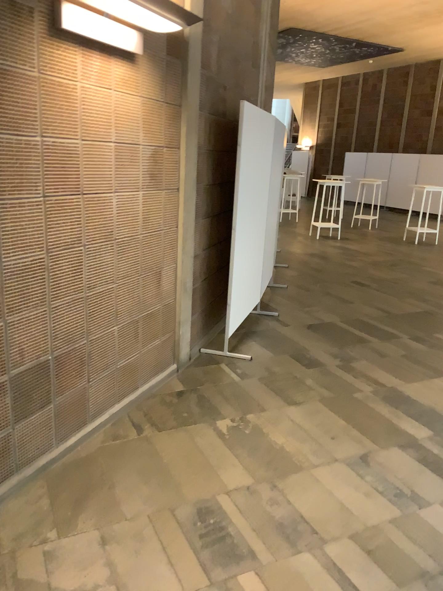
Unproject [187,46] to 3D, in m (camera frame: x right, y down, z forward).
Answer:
(-0.22, -1.55, 3.07)

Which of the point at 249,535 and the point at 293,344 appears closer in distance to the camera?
the point at 249,535

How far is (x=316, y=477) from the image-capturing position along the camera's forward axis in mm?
2471

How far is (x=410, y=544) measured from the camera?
2.06 meters

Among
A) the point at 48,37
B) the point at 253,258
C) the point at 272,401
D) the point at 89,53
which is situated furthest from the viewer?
the point at 253,258

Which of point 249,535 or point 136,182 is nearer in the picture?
point 249,535

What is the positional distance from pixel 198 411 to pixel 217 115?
2.29 m

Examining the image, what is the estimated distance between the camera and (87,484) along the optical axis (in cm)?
234

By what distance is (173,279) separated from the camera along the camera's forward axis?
11.1 feet

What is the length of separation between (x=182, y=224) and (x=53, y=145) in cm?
136

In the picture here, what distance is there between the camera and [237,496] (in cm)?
231

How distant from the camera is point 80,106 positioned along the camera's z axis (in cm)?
228

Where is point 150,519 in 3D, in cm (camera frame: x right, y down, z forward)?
(-32, 98, 213)

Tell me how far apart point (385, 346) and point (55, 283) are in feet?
10.0

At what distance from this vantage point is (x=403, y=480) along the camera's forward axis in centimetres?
248

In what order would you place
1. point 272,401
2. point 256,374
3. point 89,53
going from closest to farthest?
point 89,53 < point 272,401 < point 256,374

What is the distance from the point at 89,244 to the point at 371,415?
2017 mm

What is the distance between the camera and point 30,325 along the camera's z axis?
7.25ft

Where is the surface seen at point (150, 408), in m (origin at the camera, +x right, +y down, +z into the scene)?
(-0.46, 0.72, 3.08)

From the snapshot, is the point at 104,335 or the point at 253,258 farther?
the point at 253,258

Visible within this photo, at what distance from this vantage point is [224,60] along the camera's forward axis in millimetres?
3820

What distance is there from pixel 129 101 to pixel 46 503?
2.03 meters

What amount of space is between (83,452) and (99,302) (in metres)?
0.80
